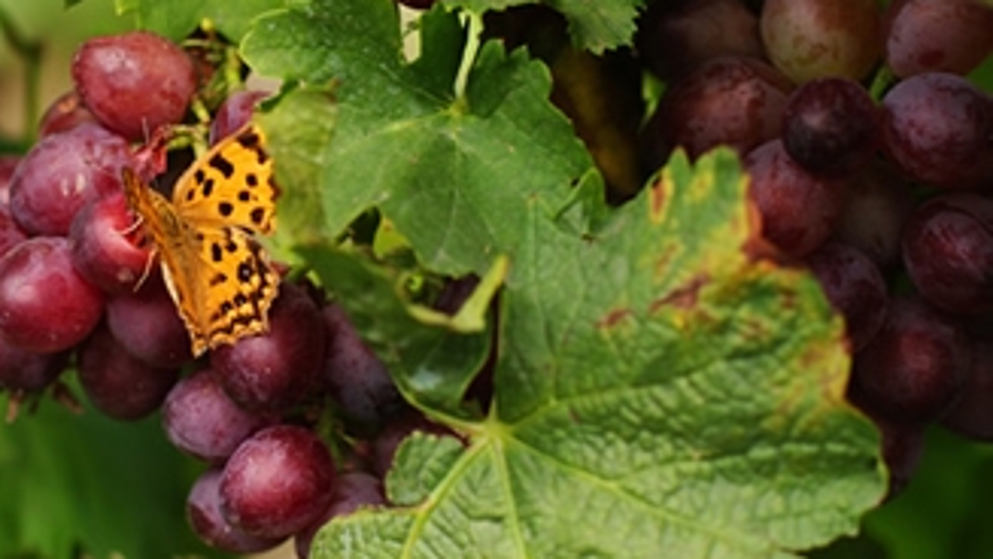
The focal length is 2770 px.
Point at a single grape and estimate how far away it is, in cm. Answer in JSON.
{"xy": [721, 107], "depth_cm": 48.3}
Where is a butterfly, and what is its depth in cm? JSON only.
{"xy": [214, 238], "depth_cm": 46.7}
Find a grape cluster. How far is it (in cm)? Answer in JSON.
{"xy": [119, 317], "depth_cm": 49.1}
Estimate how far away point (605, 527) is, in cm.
45.3
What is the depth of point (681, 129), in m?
0.488
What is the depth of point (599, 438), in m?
0.454
